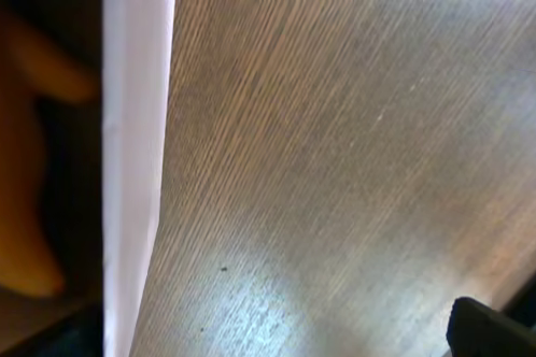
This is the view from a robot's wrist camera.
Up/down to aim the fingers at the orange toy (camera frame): Up
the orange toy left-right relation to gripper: Left
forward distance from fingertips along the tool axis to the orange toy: 0.043 m
